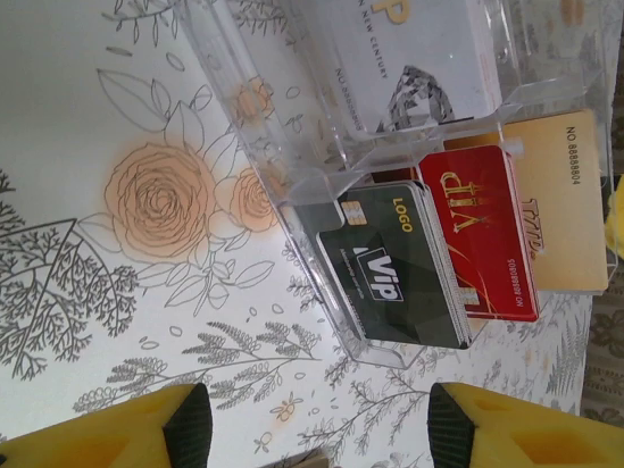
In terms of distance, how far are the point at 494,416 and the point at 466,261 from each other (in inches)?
5.08

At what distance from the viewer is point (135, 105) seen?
0.469ft

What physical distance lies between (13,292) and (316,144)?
130 mm

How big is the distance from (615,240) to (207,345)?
18.7 centimetres

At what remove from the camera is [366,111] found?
0.569 feet

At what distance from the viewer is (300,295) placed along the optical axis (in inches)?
7.94

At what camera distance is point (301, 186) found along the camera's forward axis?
0.194 meters

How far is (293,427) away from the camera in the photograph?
205 millimetres

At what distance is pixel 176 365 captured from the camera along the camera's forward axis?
0.525ft

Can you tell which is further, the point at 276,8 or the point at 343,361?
the point at 343,361

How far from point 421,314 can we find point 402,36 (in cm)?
11.2

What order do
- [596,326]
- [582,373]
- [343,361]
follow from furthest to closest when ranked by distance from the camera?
[596,326] > [582,373] > [343,361]

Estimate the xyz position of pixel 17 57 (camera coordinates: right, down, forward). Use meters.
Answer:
(-0.080, -0.048, 0.120)

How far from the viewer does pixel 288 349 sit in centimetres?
19.8

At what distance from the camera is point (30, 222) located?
0.124m

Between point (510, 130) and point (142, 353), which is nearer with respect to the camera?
point (142, 353)

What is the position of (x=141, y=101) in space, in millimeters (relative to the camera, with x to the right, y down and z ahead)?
(-55, -43, 144)

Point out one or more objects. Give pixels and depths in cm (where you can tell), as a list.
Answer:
- clear plastic tray [318, 184]
- white card [398, 48]: 15.3 cm
- red card [483, 235]: 18.3 cm
- orange-tan card [570, 195]: 17.8 cm
- black card [398, 269]: 18.4 cm
